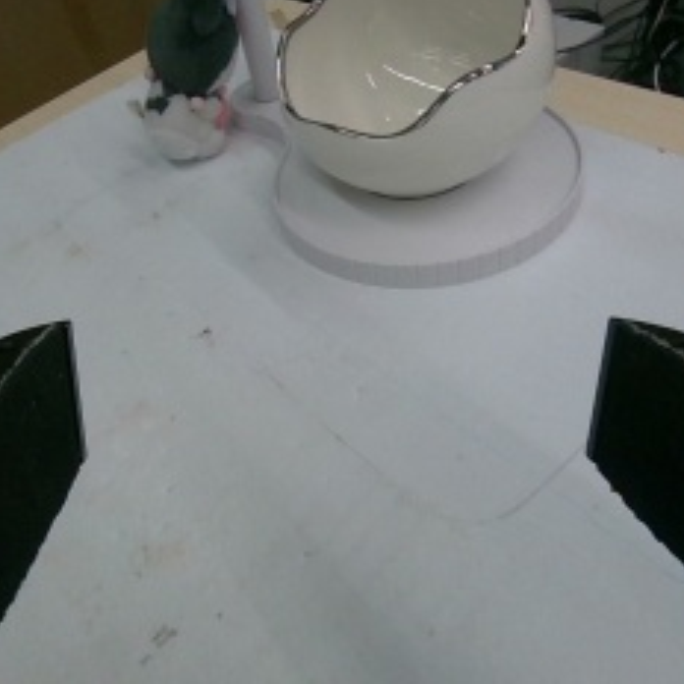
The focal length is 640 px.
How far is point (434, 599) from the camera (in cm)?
21.7
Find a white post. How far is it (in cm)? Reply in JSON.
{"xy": [252, 19], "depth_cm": 40.8}
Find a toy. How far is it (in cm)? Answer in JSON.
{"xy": [193, 36], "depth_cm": 37.5}
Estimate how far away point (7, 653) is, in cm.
23.5
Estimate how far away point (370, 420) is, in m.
0.270
